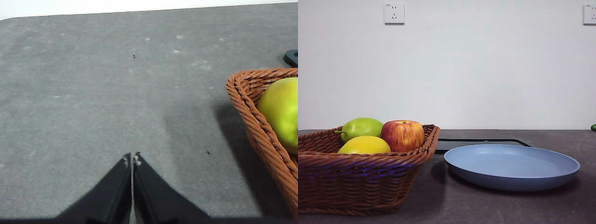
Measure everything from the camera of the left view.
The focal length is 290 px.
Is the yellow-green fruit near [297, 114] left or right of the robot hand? Right.
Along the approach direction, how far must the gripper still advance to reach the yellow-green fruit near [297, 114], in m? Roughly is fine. Around 0.10 metres.
